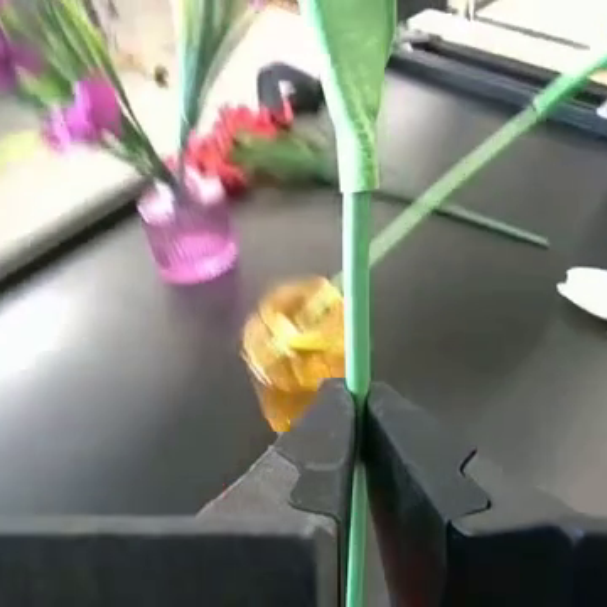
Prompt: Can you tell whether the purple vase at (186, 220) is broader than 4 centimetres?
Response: yes

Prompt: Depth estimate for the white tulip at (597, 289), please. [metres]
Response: The camera is 0.445 metres from the white tulip at (597, 289).

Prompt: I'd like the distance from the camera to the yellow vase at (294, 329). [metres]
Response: Looks like 0.298 metres.

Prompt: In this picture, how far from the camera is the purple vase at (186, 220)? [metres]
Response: It's roughly 0.432 metres from the lens.

